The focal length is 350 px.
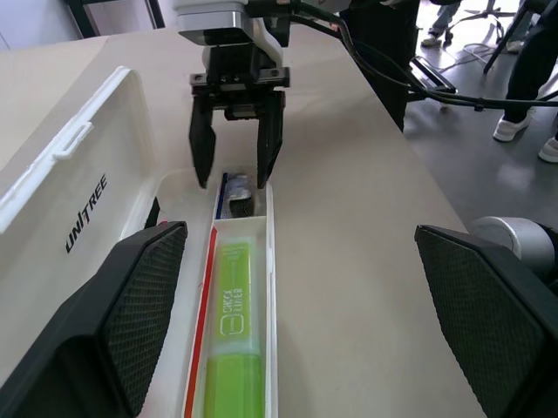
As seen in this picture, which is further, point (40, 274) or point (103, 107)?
point (103, 107)

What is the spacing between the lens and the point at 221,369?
0.18m

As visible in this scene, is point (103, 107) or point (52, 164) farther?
point (103, 107)

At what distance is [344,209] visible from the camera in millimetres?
260

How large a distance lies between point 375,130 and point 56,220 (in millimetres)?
279

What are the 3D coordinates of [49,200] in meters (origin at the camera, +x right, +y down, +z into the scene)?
(-0.106, -0.005, 0.159)

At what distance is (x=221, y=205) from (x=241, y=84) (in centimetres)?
9.0

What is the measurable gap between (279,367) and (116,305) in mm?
139

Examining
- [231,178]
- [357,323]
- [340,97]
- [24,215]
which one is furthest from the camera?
[340,97]

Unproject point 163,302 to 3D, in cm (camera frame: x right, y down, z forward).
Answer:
(-2.7, 2.2, 8.0)

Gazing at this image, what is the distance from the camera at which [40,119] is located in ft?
1.43

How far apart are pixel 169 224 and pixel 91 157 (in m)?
0.13

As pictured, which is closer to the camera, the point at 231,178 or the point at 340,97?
the point at 231,178

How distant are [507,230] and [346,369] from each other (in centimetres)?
26.7

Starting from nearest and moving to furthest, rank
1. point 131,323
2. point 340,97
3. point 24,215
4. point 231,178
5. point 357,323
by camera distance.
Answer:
point 131,323
point 24,215
point 357,323
point 231,178
point 340,97

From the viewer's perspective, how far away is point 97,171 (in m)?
0.20

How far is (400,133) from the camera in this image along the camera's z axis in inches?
12.94

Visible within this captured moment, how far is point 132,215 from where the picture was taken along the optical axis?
0.825 ft

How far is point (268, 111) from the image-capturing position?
25.6 cm

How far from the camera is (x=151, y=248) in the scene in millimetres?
75

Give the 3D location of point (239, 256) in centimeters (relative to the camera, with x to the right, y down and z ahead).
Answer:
(-2.6, 3.1, 23.4)

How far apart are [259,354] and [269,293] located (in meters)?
0.04

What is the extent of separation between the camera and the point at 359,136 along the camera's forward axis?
0.33 meters
